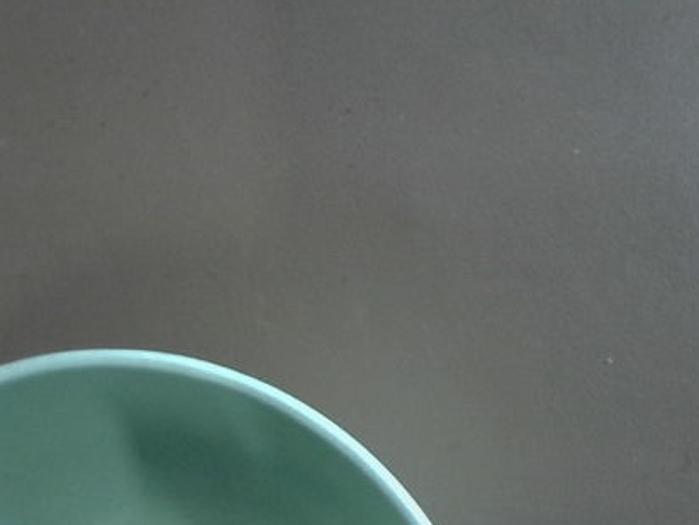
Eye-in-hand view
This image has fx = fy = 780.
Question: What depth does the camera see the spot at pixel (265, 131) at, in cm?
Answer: about 19.5 cm

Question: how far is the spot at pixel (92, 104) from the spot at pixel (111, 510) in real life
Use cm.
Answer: about 9.9 cm

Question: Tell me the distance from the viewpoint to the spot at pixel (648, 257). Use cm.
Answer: about 18.1 cm

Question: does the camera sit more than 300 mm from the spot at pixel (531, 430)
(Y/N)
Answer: N

